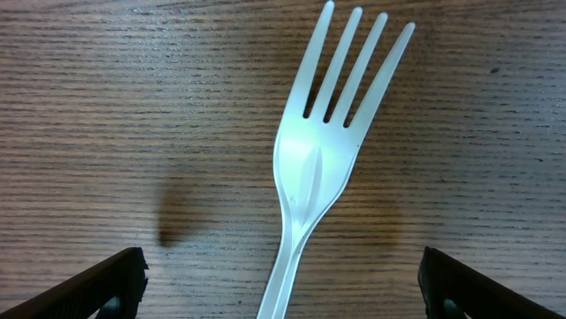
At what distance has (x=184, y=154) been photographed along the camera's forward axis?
10.4 cm

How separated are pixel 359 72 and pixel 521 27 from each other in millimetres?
51

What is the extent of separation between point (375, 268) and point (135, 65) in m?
0.116

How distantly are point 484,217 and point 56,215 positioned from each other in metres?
0.166

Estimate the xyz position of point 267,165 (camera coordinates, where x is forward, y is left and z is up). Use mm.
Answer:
(104, 6, -2)

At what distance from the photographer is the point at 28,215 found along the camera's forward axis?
0.375 feet

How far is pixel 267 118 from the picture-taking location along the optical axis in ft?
0.326

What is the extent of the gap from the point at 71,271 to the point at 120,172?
5.4cm

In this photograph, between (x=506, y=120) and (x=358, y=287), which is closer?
(x=506, y=120)

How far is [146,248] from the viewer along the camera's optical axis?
11.7 cm

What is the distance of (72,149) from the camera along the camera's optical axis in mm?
106

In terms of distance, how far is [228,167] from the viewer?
0.105 meters

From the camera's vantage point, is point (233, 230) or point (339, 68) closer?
point (339, 68)

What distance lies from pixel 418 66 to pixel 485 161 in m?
0.042

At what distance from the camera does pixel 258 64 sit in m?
0.094

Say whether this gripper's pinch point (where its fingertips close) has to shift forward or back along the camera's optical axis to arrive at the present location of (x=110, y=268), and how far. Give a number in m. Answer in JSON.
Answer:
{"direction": "back", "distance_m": 0.018}

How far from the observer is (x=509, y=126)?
97 millimetres

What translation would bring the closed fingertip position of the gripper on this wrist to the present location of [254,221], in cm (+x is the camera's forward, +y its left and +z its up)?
(1.6, 1.0, 1.0)

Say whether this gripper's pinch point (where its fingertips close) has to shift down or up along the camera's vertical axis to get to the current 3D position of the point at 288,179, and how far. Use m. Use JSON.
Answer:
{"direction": "up", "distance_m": 0.027}

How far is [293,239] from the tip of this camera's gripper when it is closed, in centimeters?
1.6

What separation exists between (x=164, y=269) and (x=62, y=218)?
0.149 ft

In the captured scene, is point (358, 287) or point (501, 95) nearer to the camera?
point (501, 95)

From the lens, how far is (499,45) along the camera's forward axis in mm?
89

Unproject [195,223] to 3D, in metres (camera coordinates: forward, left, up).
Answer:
(0.112, 0.034, -0.025)

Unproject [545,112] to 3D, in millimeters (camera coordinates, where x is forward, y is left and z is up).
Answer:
(95, -88, 16)
